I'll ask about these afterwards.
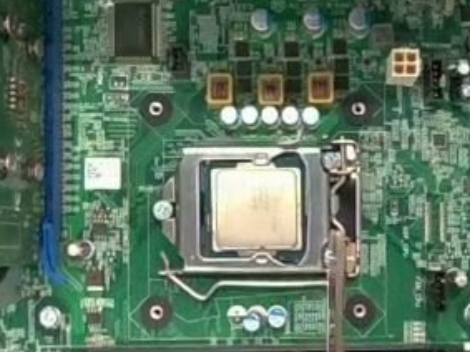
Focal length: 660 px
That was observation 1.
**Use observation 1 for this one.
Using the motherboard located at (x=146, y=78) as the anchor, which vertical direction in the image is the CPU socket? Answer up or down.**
down

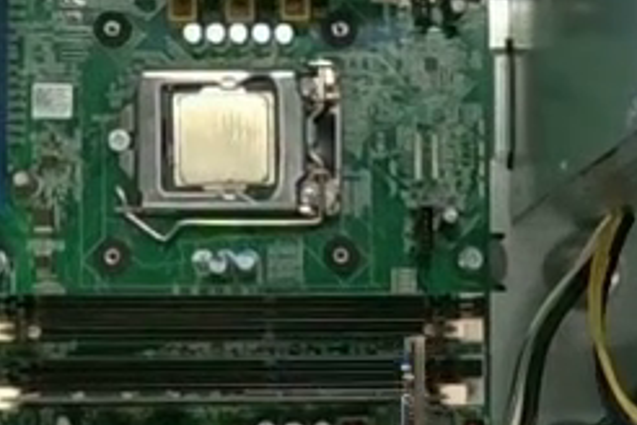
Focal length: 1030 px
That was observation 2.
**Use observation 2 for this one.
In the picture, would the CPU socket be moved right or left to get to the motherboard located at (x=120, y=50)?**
left

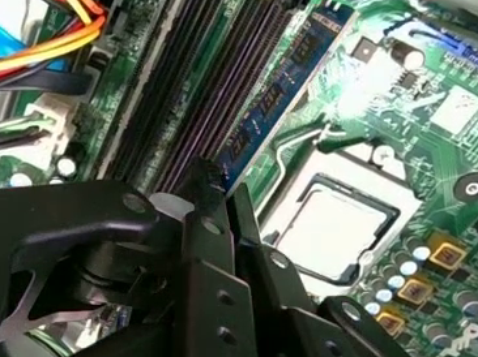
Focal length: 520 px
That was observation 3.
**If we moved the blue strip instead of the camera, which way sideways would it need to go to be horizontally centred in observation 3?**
left

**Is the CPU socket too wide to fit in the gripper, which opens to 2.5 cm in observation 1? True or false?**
true

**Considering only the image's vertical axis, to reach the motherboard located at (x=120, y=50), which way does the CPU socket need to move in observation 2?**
up

